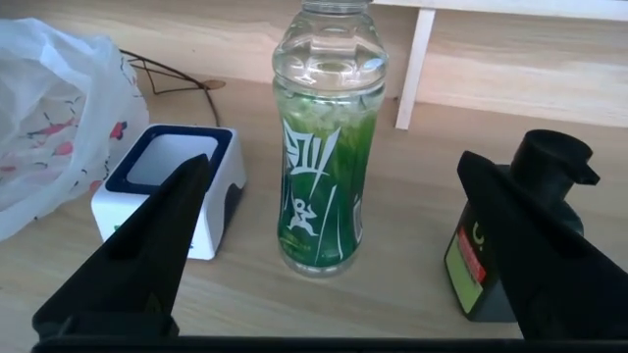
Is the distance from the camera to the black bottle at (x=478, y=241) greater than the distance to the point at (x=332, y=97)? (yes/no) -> Yes
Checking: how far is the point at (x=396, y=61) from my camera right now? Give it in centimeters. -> Approximately 51.7 centimeters
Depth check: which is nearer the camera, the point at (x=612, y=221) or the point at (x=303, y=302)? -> The point at (x=303, y=302)
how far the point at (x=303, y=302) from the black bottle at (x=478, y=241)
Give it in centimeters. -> Approximately 13.7 centimeters
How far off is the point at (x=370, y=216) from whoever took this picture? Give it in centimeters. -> Approximately 33.3 centimeters
